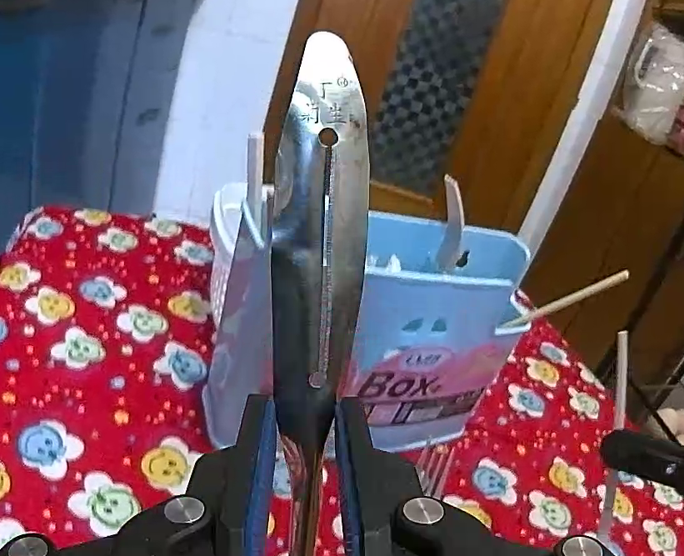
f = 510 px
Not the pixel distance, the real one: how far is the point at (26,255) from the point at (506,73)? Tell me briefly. The 3D distance between the point at (26,255) and the point at (506,73) comes to 1394 mm.
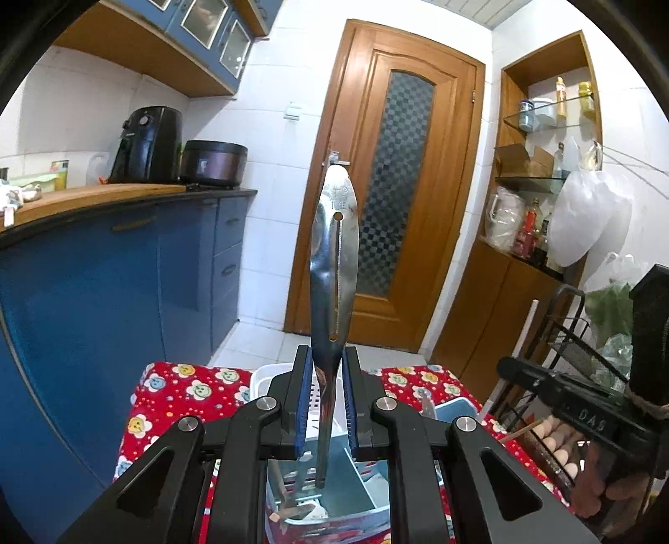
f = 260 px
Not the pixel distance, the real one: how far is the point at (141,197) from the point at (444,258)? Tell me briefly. The 3D distance between the point at (141,197) and the point at (444,258) comes to 1429 mm.
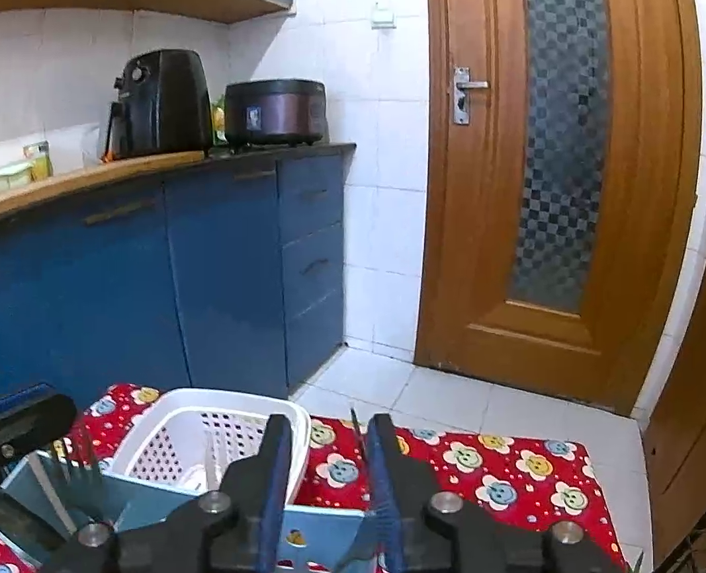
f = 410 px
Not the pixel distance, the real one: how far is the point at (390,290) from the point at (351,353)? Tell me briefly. The 3D distance between the point at (390,290) and the point at (351,353) comes to 312 mm.
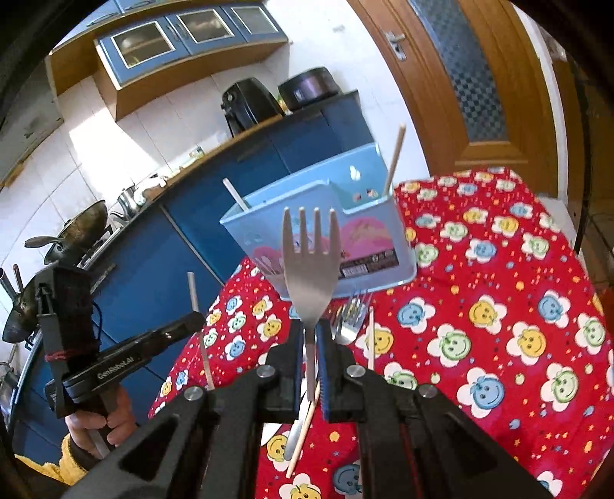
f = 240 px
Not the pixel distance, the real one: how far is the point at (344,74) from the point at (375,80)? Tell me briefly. The 3D distance between the point at (344,74) and the point at (375,80) comes to 203 mm.
